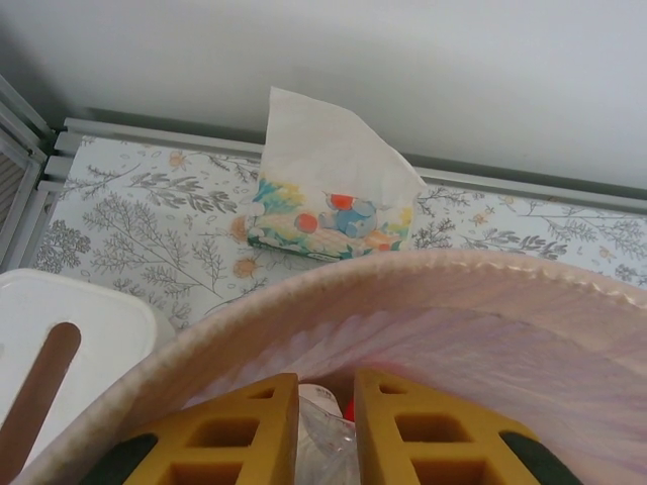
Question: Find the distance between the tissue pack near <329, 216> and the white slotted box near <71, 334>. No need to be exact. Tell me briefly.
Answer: Around 21 centimetres, point to point.

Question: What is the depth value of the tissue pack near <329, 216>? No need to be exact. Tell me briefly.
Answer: Approximately 34 centimetres.

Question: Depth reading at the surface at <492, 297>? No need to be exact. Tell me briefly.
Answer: Roughly 9 centimetres.

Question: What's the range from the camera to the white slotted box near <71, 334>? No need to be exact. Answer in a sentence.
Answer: The camera is 26 centimetres from the white slotted box near <71, 334>.

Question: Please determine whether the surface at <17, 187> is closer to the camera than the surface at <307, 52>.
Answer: No.

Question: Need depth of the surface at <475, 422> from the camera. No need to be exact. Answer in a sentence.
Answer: It's roughly 7 centimetres from the lens.

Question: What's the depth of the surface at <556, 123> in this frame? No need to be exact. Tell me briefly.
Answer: About 38 centimetres.

